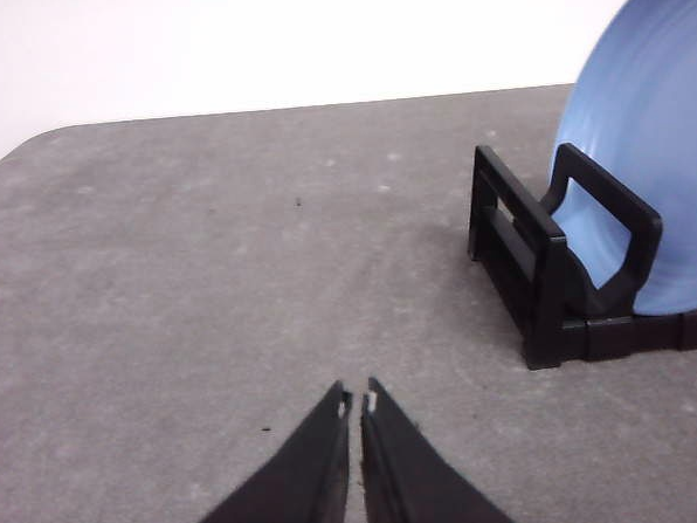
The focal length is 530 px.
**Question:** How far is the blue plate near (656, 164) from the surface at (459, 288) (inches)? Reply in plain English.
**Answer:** The real-world distance between the blue plate near (656, 164) and the surface at (459, 288) is approximately 5.3 in.

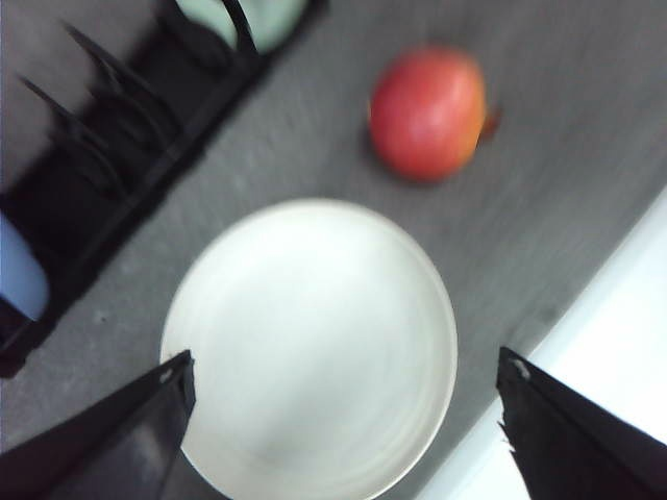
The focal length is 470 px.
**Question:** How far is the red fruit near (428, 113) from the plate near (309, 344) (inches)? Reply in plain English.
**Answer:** The real-world distance between the red fruit near (428, 113) and the plate near (309, 344) is approximately 6.8 in.

